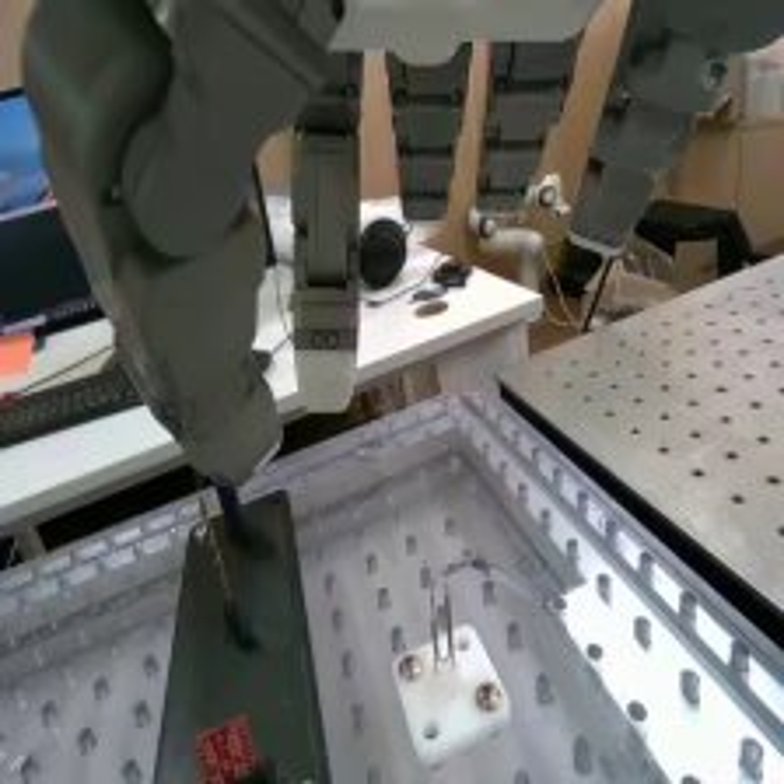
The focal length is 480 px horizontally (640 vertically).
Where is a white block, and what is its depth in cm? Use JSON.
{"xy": [439, 715], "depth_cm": 18.8}
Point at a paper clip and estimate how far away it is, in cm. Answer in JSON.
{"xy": [449, 628], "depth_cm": 21.5}
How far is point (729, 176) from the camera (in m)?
2.429
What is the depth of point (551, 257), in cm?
310.7
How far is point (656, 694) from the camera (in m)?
0.185
